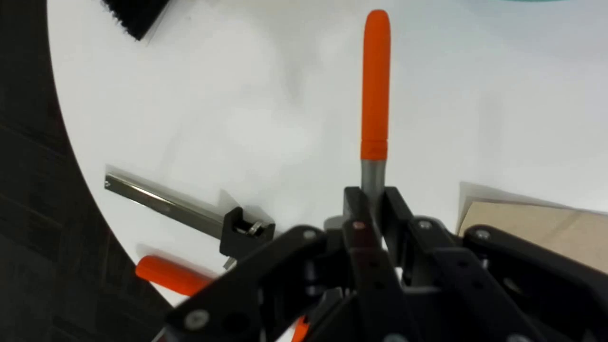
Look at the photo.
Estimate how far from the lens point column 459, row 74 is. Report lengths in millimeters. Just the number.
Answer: 231
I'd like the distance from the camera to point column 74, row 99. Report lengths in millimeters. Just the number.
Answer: 318
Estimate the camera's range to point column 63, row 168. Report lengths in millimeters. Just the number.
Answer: 1327
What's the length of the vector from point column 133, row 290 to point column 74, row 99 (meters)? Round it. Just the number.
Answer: 1.36
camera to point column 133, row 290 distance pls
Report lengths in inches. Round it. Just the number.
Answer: 57
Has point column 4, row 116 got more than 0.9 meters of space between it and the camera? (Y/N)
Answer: Y
